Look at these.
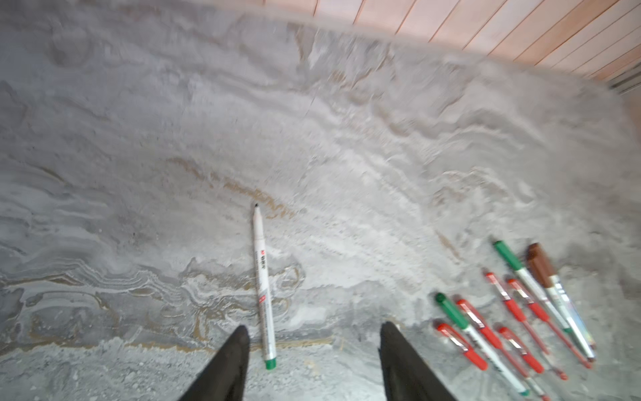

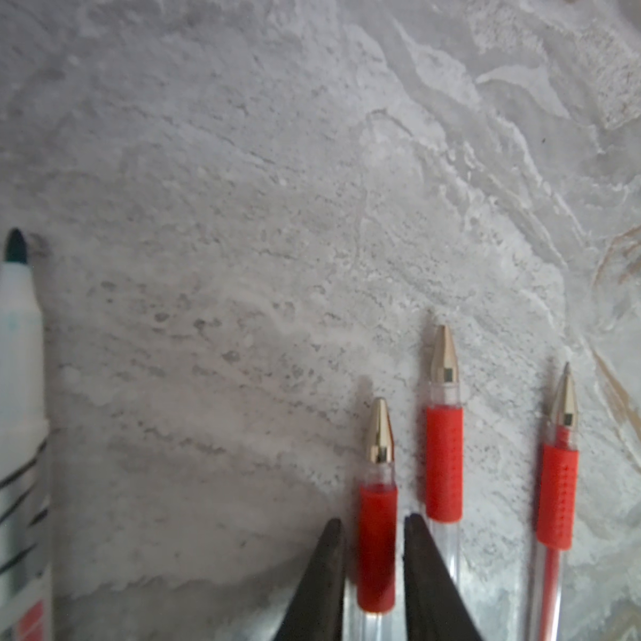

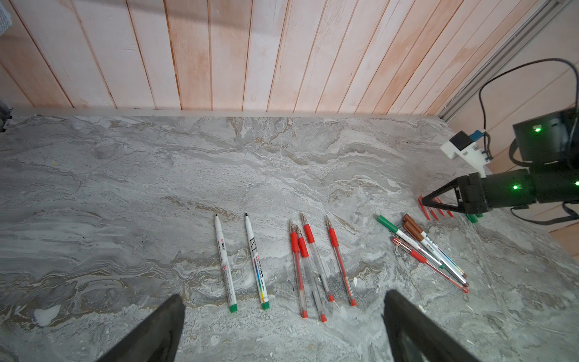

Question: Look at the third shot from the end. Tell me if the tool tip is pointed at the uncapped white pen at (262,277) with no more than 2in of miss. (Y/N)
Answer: N.

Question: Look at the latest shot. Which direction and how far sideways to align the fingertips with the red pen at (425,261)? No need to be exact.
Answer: Close to 10in right.

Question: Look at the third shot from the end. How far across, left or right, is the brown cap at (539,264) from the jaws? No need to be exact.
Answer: 12in right.

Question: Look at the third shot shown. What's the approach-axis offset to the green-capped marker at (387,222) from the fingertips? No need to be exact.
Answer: 10in.

